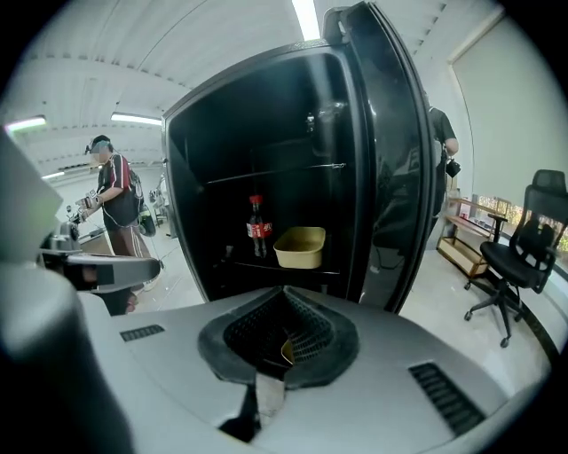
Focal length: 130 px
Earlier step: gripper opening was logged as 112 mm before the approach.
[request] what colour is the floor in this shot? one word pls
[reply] White
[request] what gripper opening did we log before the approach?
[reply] 112 mm
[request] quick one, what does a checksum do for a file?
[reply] It lets you check whether the file's data has been changed or corrupted.
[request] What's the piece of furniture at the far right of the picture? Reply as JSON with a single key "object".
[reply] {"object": "office chair"}
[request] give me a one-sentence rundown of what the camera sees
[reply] A gripper faces an open dark cabinet holding a cola bottle and a yellowish container, in a bright room with a person on either side and an office chair on the right.
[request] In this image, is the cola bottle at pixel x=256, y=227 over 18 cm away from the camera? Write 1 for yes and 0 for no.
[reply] 1
